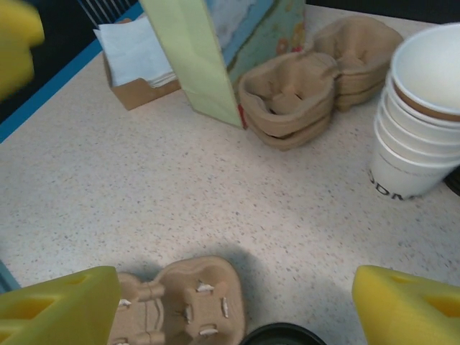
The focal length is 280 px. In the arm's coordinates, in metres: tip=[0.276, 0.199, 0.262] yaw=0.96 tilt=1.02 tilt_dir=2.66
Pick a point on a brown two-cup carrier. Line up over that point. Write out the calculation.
Brown two-cup carrier: pixel (180, 305)
Spot straight below the gripper: (277, 319)
Offset right in the image ≈ -0.117 m
Offset up in the image ≈ 0.023 m
Image right, in the arm's axes = (cos(yaw), sin(yaw)) = (cos(0.96), sin(0.96)) = (0.574, 0.819)
Image up, in the arm's axes = (-sin(yaw), cos(yaw)) = (-0.819, 0.574)
Move = offset right * image right + offset up * image up = -0.117 * (0.574, 0.819) + 0.023 * (-0.819, 0.574) = (-0.086, -0.083) m
New position = tip + move = (0.276, 0.199) + (-0.086, -0.083) = (0.190, 0.116) m
Distance to move = sqrt((-0.086)^2 + (-0.083)^2) = 0.120 m
Lined up before the move (within 0.02 m)? 0.120 >= 0.02, so no
